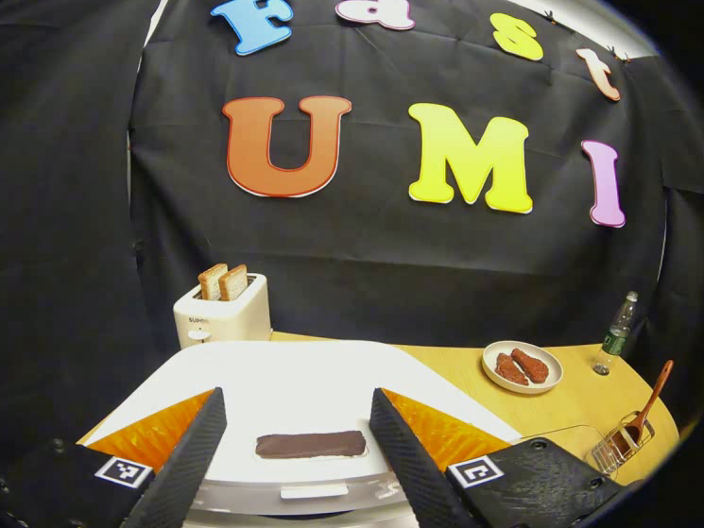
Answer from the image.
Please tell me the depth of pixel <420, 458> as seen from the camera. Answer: Approximately 0.084 meters.
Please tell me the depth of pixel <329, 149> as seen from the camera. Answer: Approximately 0.628 meters.
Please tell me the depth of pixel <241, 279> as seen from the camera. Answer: Approximately 0.513 meters.
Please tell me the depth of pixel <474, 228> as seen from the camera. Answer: Approximately 0.677 meters.
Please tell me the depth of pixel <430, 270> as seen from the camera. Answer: Approximately 0.694 meters.
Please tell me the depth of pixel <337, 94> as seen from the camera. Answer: Approximately 0.603 meters.
